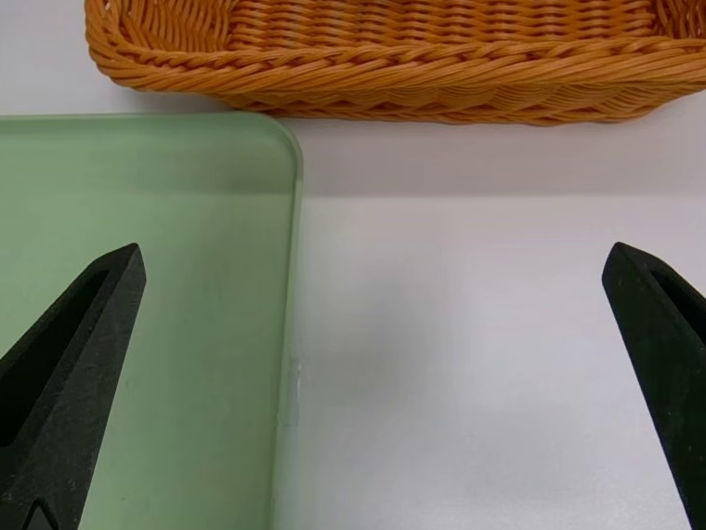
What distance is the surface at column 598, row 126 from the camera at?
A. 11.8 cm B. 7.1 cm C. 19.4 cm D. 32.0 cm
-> D. 32.0 cm
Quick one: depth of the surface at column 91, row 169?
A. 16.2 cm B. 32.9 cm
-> B. 32.9 cm
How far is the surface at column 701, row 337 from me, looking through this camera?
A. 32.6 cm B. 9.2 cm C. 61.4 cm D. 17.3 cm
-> B. 9.2 cm
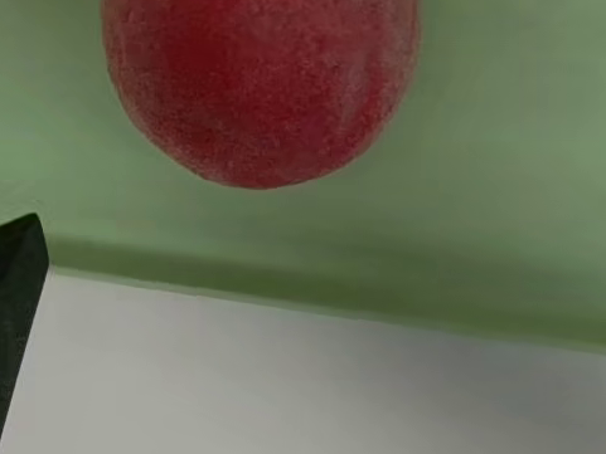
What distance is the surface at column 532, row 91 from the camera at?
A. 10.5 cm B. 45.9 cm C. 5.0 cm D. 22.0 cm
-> D. 22.0 cm
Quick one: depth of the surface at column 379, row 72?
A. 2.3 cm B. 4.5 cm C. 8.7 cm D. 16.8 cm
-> D. 16.8 cm
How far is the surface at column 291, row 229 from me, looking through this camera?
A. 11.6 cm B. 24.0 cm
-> B. 24.0 cm
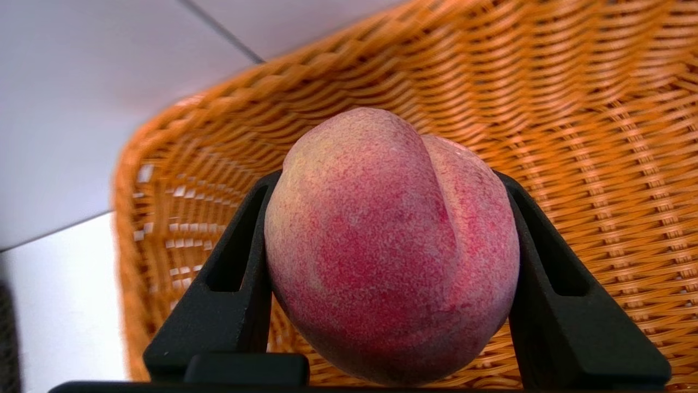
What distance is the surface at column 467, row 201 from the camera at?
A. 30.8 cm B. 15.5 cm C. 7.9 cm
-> C. 7.9 cm
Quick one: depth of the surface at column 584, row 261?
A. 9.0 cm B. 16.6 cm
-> B. 16.6 cm
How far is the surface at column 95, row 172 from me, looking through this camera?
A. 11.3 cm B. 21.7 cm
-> B. 21.7 cm
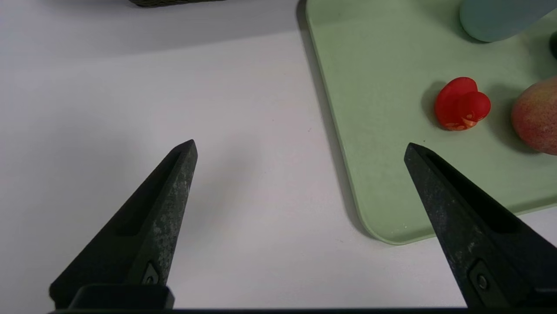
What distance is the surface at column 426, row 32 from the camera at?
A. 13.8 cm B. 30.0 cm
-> B. 30.0 cm
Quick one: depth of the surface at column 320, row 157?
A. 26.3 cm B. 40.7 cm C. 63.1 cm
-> A. 26.3 cm
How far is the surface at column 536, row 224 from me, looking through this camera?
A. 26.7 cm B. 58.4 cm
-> A. 26.7 cm
